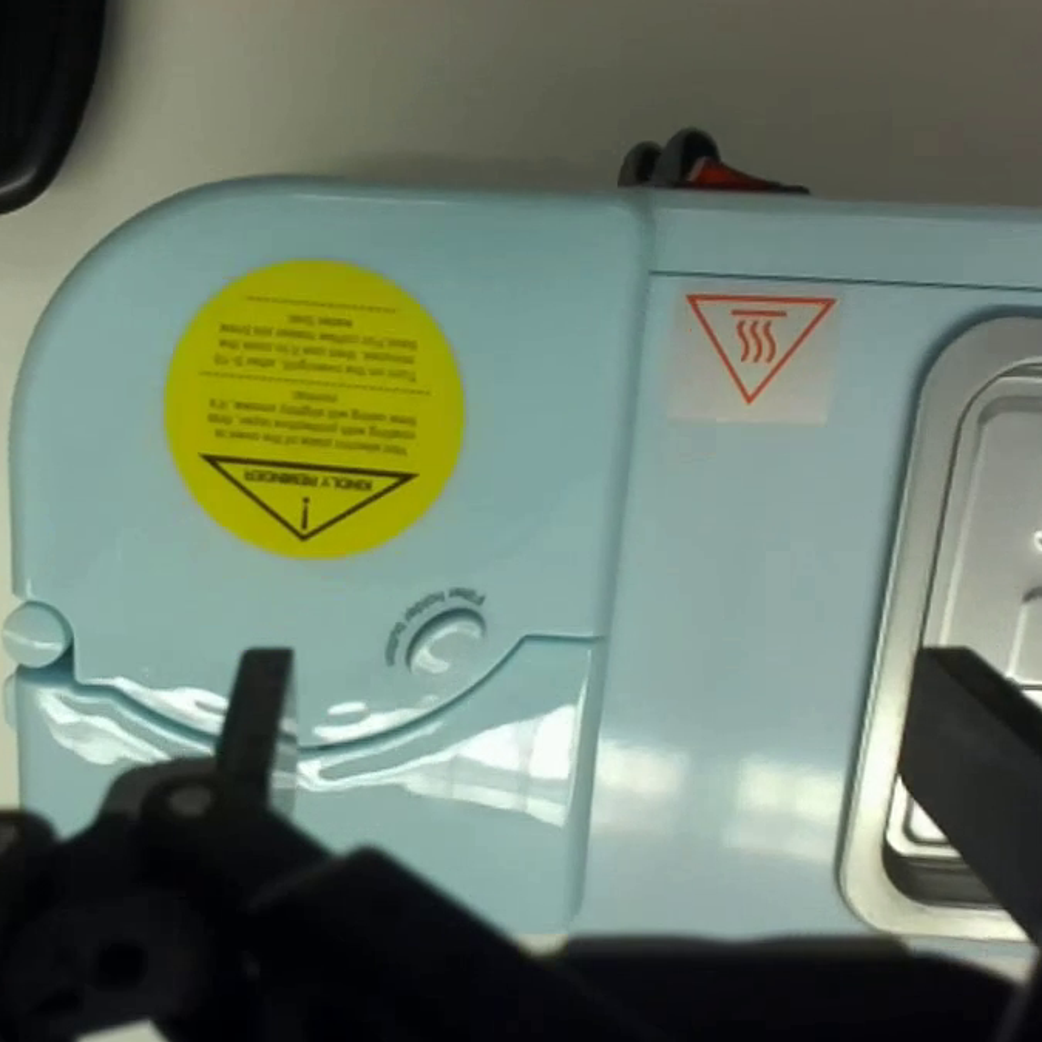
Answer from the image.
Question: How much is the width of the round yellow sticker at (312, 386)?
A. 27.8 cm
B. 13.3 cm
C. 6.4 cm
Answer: C

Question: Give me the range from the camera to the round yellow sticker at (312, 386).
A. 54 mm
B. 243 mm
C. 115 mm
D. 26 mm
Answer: B

